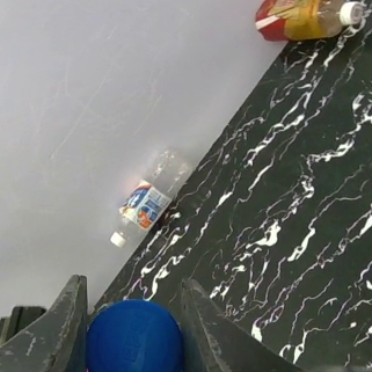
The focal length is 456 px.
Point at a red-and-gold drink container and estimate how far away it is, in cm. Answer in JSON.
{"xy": [304, 14], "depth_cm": 69.5}
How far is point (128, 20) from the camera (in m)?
0.705
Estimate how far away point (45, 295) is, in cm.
85.8
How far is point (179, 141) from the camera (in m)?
0.824
